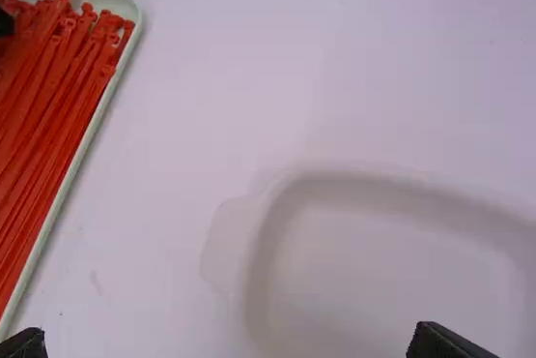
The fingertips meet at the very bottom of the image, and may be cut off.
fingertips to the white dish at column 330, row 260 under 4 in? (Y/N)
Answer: N.
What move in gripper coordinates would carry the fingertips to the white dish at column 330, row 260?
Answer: Right by 2.7 in, then down by 2.9 in, then forward by 5.9 in.
